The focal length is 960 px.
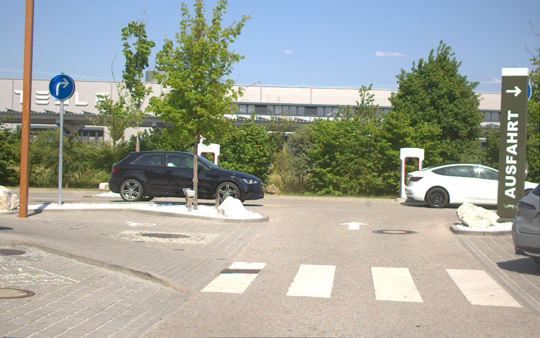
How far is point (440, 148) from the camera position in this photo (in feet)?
114

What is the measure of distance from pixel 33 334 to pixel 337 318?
291cm

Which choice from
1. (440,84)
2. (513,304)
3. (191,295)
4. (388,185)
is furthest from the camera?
(440,84)

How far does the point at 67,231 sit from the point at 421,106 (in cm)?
2285

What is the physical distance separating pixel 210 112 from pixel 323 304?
11.3 metres

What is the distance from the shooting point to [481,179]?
1181 inches

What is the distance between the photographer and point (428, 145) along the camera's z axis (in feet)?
115

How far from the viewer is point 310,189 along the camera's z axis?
35743mm

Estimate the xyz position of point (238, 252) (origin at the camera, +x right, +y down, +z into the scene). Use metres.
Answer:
(-0.47, 1.34, 15.01)

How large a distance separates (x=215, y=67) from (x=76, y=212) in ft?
14.3

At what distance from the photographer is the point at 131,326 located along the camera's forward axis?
28.5ft

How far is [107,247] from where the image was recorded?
14.4 meters

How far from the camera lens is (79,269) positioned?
12441 millimetres

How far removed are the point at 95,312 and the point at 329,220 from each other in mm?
11063

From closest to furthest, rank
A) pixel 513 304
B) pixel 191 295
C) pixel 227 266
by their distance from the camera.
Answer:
pixel 513 304, pixel 191 295, pixel 227 266

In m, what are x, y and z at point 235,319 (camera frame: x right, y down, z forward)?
(-0.31, 1.46, 9.22)

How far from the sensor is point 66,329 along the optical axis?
843cm

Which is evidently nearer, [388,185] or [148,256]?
[148,256]

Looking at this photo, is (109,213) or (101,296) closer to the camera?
(101,296)

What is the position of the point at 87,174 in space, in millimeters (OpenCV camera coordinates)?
(-7282, 357, 38908)

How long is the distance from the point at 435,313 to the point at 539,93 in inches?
467

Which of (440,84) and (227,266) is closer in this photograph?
(227,266)

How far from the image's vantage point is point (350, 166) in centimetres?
3533
